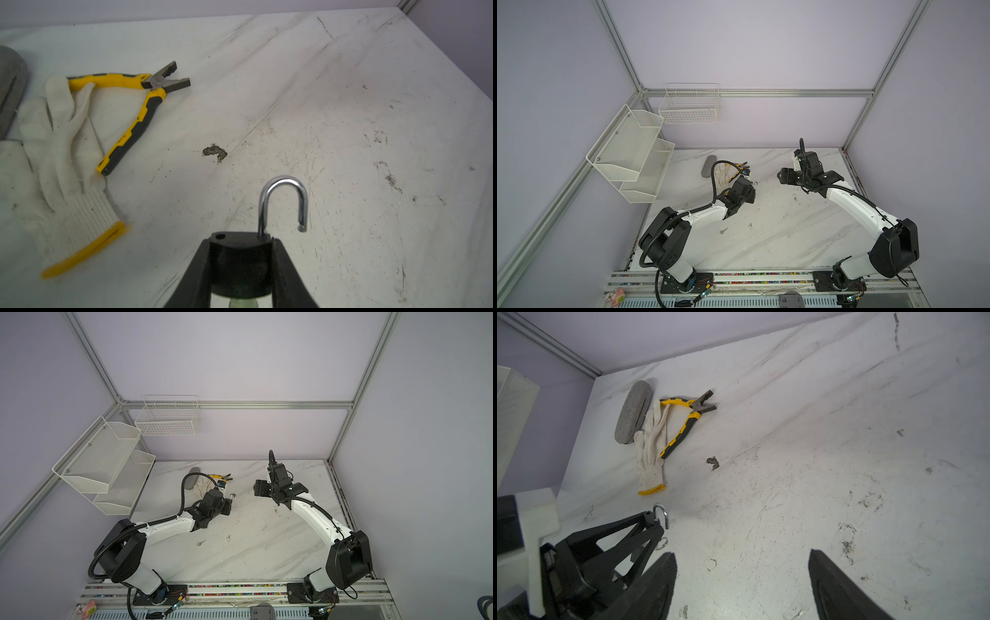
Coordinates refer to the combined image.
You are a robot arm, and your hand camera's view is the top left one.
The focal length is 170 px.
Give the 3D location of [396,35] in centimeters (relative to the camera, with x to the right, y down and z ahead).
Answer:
(36.5, -25.8, 41.1)

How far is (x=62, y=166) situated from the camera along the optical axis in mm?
179

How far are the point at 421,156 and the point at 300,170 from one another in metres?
0.207

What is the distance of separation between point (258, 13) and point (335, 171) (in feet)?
1.156

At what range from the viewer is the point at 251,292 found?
0.084 meters

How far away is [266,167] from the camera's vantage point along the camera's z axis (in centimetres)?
23.1

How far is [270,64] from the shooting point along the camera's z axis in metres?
0.312

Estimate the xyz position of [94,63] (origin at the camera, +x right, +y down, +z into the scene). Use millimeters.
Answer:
(-223, -125, 262)

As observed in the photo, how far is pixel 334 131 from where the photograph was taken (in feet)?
0.888

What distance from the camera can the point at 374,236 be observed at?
8.37 inches

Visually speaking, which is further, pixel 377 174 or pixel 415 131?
pixel 415 131

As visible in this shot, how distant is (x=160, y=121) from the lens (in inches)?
9.36

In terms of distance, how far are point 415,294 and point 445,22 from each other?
592 mm

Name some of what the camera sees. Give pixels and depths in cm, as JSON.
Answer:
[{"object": "padlock", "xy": [240, 261], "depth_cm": 8.3}]

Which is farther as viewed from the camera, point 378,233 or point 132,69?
point 132,69

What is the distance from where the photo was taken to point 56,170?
0.585ft

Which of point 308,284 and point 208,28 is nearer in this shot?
point 308,284

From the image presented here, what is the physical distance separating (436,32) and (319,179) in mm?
545
